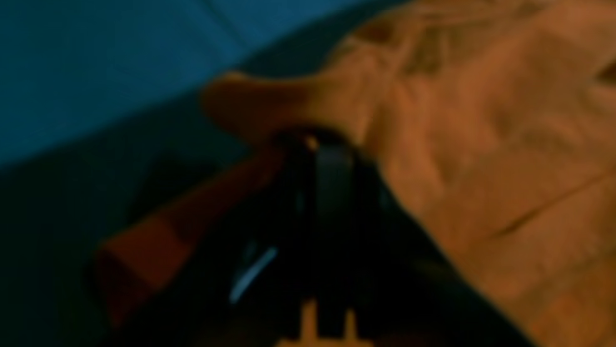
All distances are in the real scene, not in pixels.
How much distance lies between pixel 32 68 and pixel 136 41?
29 mm

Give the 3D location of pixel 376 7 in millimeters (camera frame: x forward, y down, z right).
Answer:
(176, -62, 26)

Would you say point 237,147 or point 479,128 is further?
point 479,128

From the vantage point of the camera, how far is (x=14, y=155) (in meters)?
0.126

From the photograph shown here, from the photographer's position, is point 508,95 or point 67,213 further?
point 508,95

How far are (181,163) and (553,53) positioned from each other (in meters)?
0.166

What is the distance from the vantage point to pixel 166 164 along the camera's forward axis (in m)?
0.144

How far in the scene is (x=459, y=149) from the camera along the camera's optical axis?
182 mm

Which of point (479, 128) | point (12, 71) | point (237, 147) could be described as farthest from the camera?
point (479, 128)

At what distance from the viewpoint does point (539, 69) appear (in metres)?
0.196

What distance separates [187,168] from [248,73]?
38 mm

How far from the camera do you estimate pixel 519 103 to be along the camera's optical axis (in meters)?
0.193

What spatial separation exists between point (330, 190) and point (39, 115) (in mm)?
86

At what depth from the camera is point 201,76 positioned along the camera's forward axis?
0.148 m

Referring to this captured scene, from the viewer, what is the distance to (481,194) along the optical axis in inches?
7.39

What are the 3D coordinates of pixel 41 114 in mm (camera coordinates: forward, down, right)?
(129, -16, -73)

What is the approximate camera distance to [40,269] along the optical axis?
0.130 meters

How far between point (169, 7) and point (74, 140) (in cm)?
4.9

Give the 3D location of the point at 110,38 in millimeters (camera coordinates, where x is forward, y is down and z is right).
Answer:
(136, -38, -57)

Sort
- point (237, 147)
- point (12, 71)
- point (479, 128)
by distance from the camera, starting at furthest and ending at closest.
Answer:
point (479, 128) > point (237, 147) > point (12, 71)

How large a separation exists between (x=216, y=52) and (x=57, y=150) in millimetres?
55

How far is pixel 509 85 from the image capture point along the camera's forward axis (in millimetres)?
191

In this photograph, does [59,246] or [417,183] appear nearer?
[59,246]
